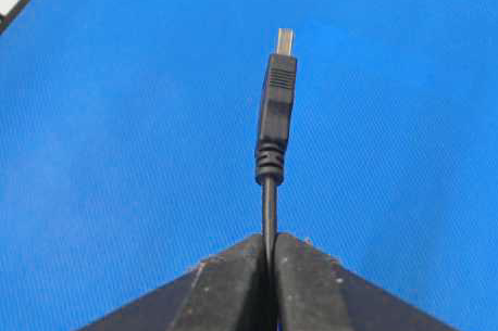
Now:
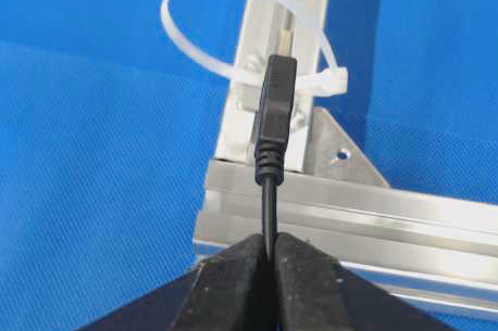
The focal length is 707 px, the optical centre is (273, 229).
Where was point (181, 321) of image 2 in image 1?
on the gripper
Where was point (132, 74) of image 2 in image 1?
out of view
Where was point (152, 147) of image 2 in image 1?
out of view
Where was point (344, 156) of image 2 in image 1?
out of view
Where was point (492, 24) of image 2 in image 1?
out of view
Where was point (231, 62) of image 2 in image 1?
out of view
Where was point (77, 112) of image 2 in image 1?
out of view
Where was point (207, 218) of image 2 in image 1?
out of view
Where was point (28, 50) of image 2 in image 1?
out of view
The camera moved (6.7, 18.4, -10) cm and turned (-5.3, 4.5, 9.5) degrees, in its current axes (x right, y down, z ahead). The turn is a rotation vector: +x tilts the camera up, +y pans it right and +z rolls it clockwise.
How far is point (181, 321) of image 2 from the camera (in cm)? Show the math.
In image 1: it moves with the camera, so can't triangulate
Depth ≈ 9.1 cm
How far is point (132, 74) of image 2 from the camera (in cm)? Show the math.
In image 1: out of view, so can't triangulate
Depth ≈ 27.5 cm
